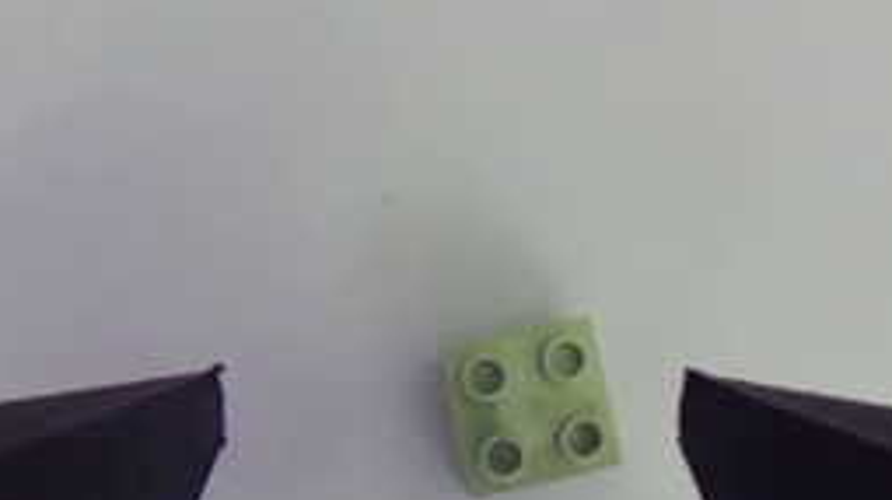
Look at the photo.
Tell me the width of the light green brick in the real world. I need it in mm. No need to be exact.
Roughly 32 millimetres.

Can you tell how far the light green brick is from the camera? I need it in mm. No need to be exact.
Roughly 155 millimetres.

